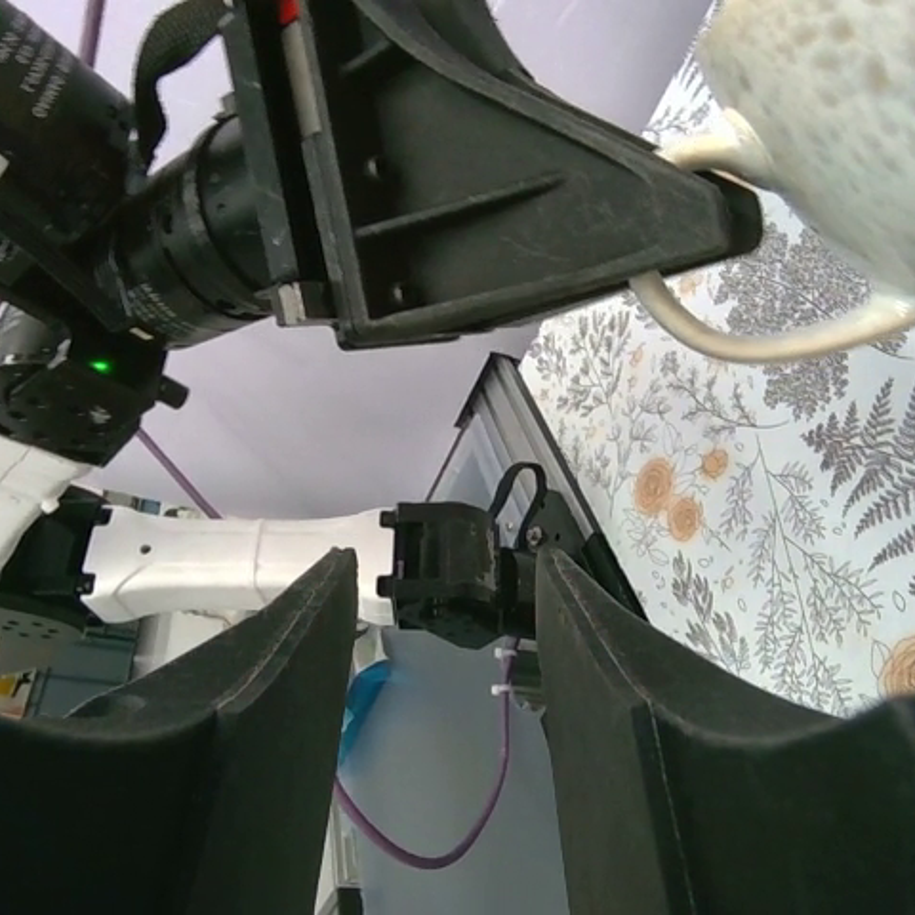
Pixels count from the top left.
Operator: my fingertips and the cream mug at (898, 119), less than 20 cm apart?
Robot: yep
